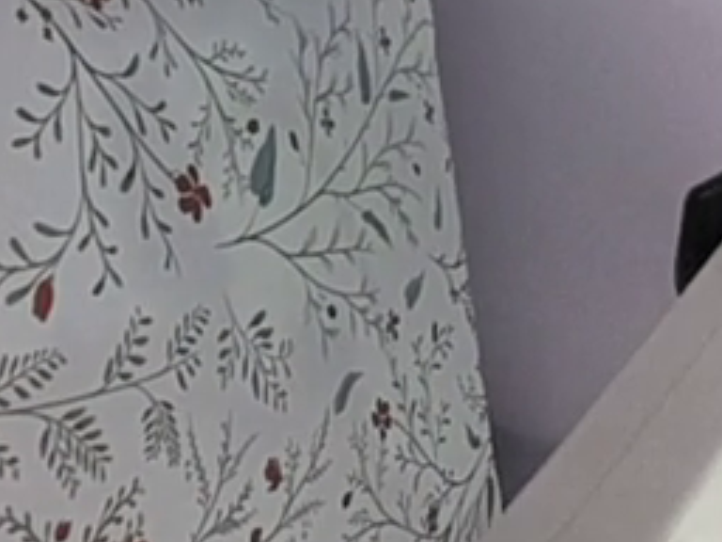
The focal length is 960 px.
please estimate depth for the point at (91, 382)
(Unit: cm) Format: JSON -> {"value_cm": 25.8}
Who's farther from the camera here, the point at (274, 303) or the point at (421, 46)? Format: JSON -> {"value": "point at (421, 46)"}
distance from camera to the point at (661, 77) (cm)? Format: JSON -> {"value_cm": 55.0}
